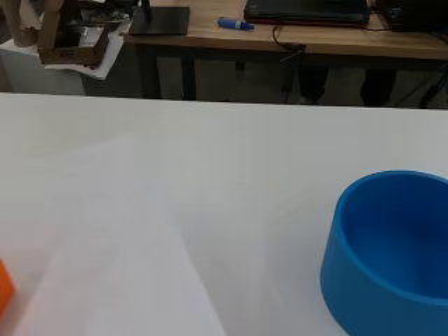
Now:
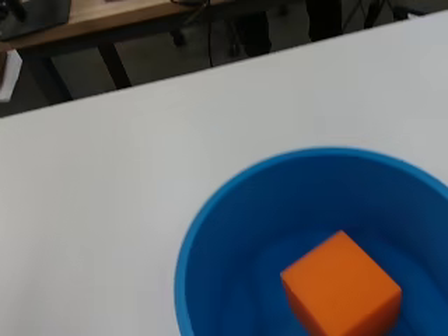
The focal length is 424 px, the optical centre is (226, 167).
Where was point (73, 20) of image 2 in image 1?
[191, 34]
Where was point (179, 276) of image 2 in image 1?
[338, 218]
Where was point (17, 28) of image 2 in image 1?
[144, 27]
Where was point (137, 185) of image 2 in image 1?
[269, 170]
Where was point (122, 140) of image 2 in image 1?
[256, 138]
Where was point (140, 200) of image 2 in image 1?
[271, 180]
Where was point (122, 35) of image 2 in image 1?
[224, 56]
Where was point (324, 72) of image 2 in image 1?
[408, 129]
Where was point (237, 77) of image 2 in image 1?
[343, 116]
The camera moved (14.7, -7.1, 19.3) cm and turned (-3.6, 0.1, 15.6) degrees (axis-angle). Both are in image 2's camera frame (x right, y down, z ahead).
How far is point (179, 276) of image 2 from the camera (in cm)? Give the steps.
Match in image 1: (338, 218)
Lens distortion: small
With the camera's turn undone = (338, 218) rotated by (3.6, -0.1, -15.6) degrees = (343, 160)
Shift in x = 343 - 179 = 164 px
Pixels from centre = 343 - 226 = 117 px
Depth = (focal length × move right - pixels from centre × move ahead) / shift = (424 × 14.7 - 117 × 19.3) / 164 = (6232.8 - 2258.1) / 164 = 3974.7 / 164 = 24.2 cm
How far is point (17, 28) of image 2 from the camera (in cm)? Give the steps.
Match in image 1: (144, 27)
Lens distortion: small
With the camera's turn undone = (144, 27) rotated by (3.6, -0.1, -15.6) degrees = (102, 25)
Shift in x = 102 - 17 = 85 px
Pixels from centre = 102 - 226 = -124 px
Depth = (focal length × move right - pixels from centre × move ahead) / shift = (424 × 14.7 - (-124) × 19.3) / 85 = (6232.8 - (-2393.2)) / 85 = 8626 / 85 = 101.5 cm
